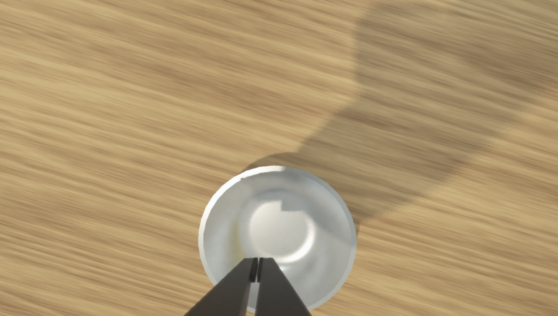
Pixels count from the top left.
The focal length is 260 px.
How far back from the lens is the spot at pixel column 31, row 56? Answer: around 17.8 centimetres
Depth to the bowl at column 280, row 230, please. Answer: around 18.3 centimetres
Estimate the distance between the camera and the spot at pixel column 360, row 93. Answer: around 17.4 centimetres
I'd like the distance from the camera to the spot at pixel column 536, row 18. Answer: around 16.5 centimetres
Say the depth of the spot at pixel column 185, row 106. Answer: around 17.9 centimetres
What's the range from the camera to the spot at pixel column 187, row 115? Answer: around 17.9 centimetres
